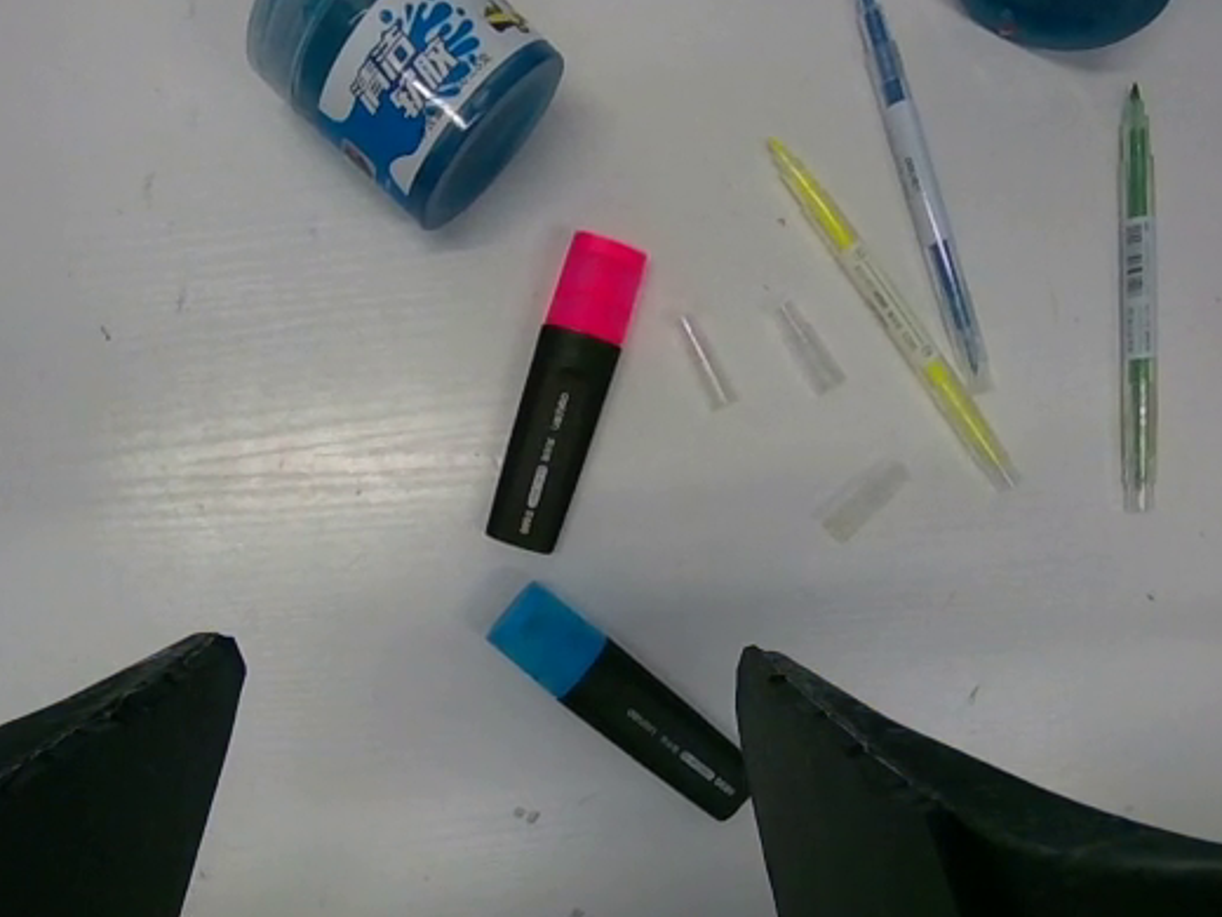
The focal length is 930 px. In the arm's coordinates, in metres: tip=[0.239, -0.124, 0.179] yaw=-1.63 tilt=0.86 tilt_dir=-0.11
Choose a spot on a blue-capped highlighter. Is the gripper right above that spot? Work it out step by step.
Blue-capped highlighter: pixel (544, 633)
Where the gripper would land: (474, 597)
Offset right in the image ≈ 0.023 m
Offset up in the image ≈ -0.011 m
Image right, in the arm's axes = (cos(yaw), sin(yaw)) = (cos(-1.63), sin(-1.63)) = (-0.059, -0.998)
Image up, in the arm's axes = (-sin(yaw), cos(yaw)) = (0.998, -0.059)
Move = offset right × image right + offset up × image up = 0.023 × (-0.059, -0.998) + (-0.011) × (0.998, -0.059) = (-0.012, -0.022) m
Goal = tip + move = (0.239, -0.124) + (-0.012, -0.022) = (0.227, -0.146) m
Distance to move = √((-0.012)² + (-0.022)²) = 0.025 m
Lined up (within 0.02 m)? 0.025 ≥ 0.02, so no
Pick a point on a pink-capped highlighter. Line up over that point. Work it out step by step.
Pink-capped highlighter: pixel (583, 332)
Where the gripper would land: (474, 597)
Offset right in the image ≈ 0.034 m
Offset up in the image ≈ 0.087 m
Image right, in the arm's axes = (cos(yaw), sin(yaw)) = (cos(-1.63), sin(-1.63)) = (-0.059, -0.998)
Image up, in the arm's axes = (-sin(yaw), cos(yaw)) = (0.998, -0.059)
Move = offset right × image right + offset up × image up = 0.034 × (-0.059, -0.998) + 0.087 × (0.998, -0.059) = (0.085, -0.039) m
Goal = tip + move = (0.239, -0.124) + (0.085, -0.039) = (0.324, -0.163) m
Distance to move = √(0.085² + (-0.039)²) = 0.094 m
Lined up to begin with (within 0.02 m)? 0.094 ≥ 0.02, so no
